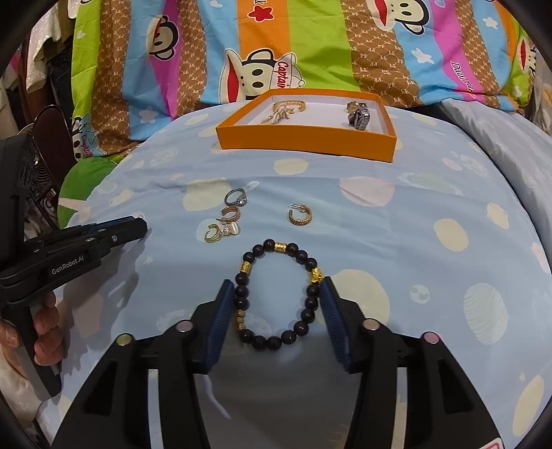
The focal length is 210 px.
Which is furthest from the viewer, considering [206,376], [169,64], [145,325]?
[169,64]

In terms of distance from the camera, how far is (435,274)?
0.112 m

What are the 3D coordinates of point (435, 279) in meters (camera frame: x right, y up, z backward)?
(0.104, -0.031, -0.110)

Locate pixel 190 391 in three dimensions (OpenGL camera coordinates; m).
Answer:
(-0.025, -0.046, -0.046)

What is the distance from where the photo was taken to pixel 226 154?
0.242m

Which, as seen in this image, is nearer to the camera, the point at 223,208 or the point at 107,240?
the point at 107,240

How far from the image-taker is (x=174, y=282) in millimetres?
139

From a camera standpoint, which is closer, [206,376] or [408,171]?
[206,376]

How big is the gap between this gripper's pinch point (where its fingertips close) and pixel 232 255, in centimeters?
4.2

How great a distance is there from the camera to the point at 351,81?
0.390m

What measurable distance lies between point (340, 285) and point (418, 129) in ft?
0.951

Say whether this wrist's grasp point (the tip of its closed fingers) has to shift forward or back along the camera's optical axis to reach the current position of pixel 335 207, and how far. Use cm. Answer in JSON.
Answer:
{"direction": "forward", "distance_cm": 3.3}

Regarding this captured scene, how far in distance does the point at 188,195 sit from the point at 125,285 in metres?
0.109

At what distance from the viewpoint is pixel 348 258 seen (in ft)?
0.436

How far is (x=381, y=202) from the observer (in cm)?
15.9

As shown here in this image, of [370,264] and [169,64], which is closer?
[370,264]

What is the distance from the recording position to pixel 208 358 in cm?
6.4

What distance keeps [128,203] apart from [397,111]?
453 mm

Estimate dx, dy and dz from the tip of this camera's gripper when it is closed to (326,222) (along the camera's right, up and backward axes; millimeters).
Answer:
(35, 44, -24)

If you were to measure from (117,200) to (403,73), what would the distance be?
23.86 inches

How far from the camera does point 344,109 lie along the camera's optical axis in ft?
1.018

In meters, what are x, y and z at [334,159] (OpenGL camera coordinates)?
(0.059, 0.075, -0.206)

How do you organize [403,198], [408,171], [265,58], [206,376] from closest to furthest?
1. [206,376]
2. [403,198]
3. [408,171]
4. [265,58]

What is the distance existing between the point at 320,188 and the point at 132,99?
2.067 feet

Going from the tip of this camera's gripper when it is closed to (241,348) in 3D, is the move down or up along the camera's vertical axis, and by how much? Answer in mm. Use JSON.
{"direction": "down", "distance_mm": 28}

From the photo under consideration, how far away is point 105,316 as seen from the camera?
123 millimetres

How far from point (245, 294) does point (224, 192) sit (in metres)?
0.108
